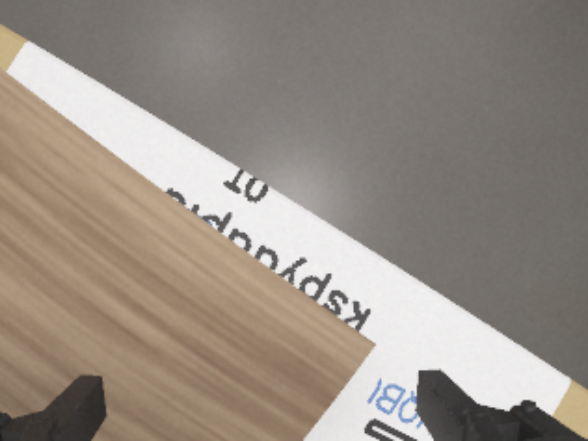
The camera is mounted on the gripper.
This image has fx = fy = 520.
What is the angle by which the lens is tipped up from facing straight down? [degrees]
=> 8°
